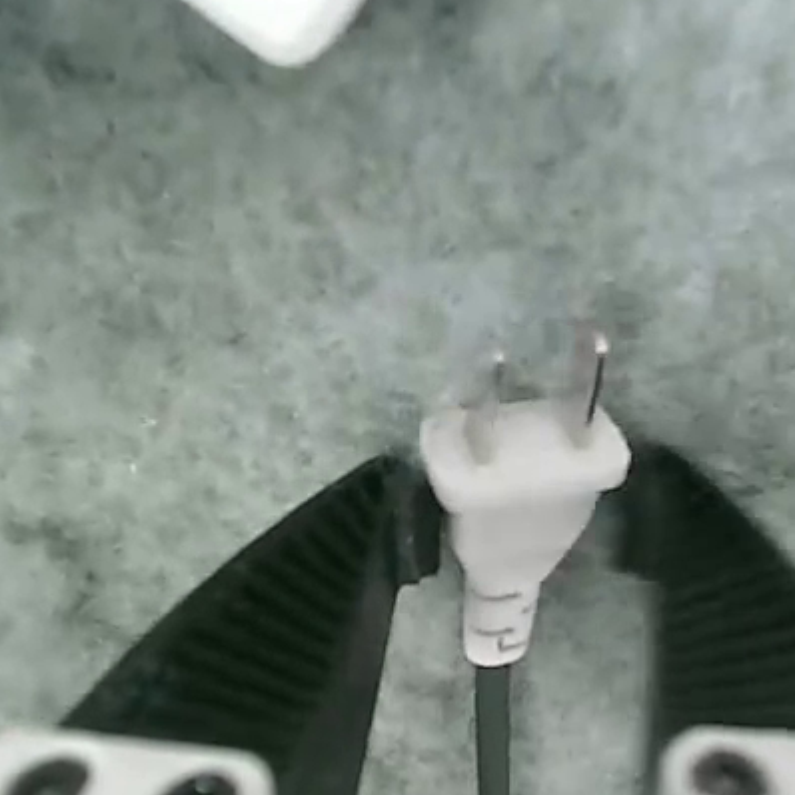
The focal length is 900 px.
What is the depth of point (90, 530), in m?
0.122
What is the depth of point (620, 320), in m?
0.113
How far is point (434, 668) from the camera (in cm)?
13.5
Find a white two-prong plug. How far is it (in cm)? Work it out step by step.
Location: (520, 470)
Opposite edges: (450, 518), (621, 480)
Span in pixels = √((621 − 450)² + (518 − 480)²) = 175 px
Real span ≈ 2.1 cm
Depth = focal length × real span ÷ span in pixels = 900 × 2.1 ÷ 175 = 10.8 cm
